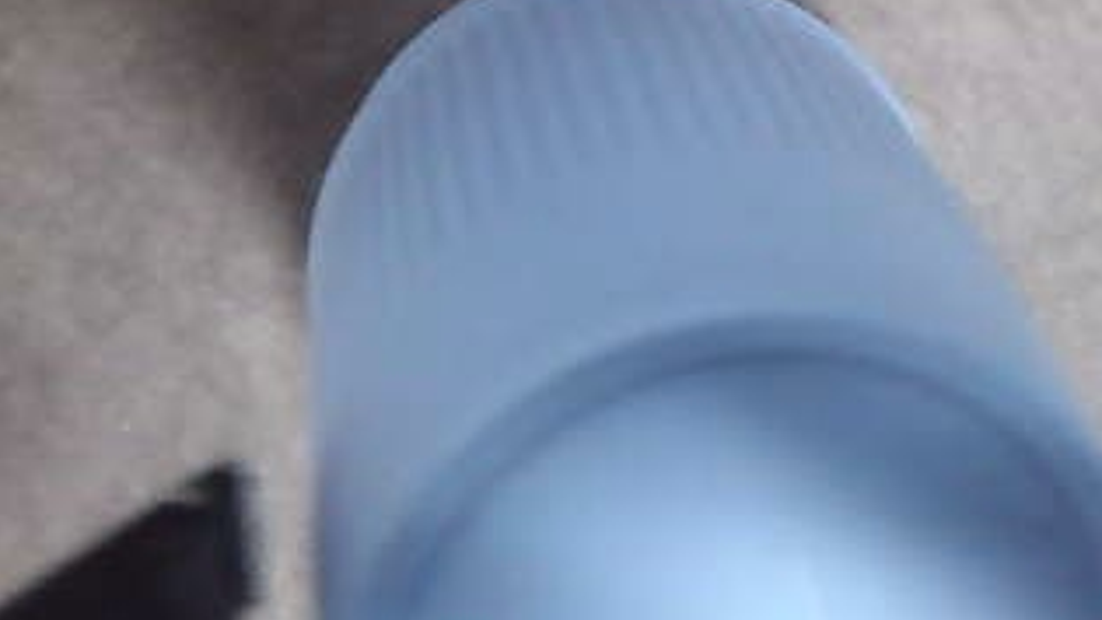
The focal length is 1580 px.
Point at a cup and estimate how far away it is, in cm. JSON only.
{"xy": [743, 586], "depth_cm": 10.1}
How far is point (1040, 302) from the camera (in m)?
0.239
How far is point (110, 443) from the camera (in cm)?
22.6
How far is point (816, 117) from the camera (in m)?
0.204
